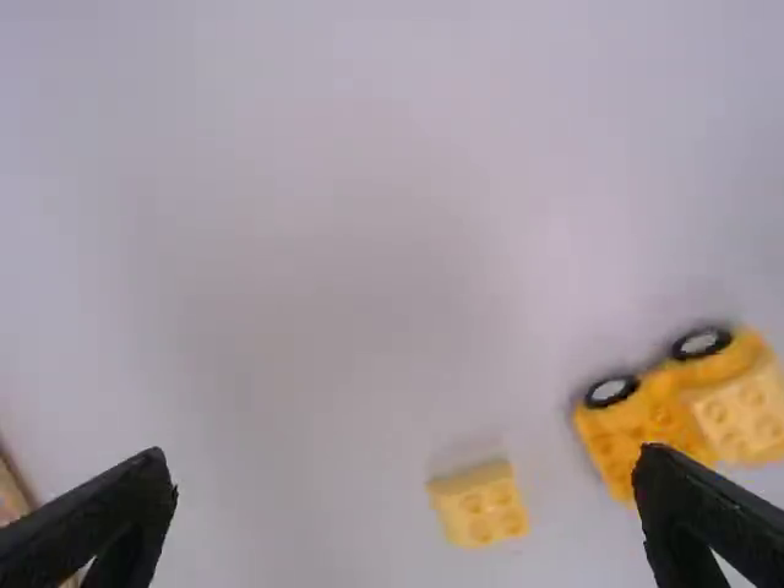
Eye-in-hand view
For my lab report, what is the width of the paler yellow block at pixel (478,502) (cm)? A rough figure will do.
Looks like 4cm.
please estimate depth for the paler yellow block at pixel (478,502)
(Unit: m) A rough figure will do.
About 0.24m.
